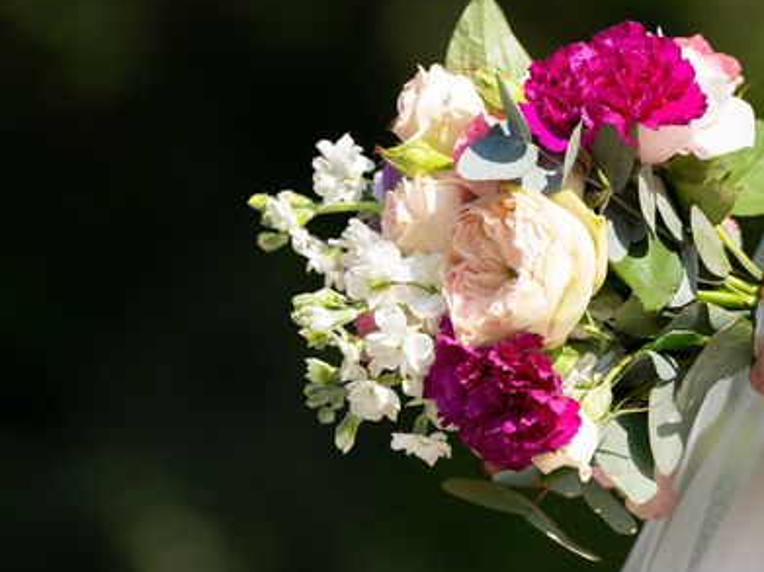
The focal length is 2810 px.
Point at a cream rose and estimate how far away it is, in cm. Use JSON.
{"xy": [524, 266], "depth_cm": 107.4}
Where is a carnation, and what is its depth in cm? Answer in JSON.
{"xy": [612, 86], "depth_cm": 110.3}
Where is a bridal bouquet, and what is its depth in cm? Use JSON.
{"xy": [538, 260], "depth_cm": 107.5}
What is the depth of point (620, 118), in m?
1.099
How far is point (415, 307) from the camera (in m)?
1.117
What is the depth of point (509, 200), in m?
1.096
